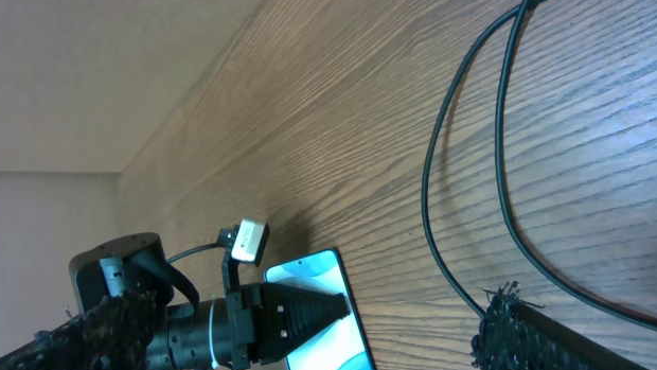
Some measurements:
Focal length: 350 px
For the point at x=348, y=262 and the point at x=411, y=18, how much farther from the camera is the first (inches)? around 2.2 inches
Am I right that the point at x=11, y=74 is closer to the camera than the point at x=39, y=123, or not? yes
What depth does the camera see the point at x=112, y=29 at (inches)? around 16.7 inches
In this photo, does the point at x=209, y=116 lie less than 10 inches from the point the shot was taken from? no
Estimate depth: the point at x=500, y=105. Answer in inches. around 9.3 inches
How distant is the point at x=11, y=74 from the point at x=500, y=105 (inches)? around 23.9 inches
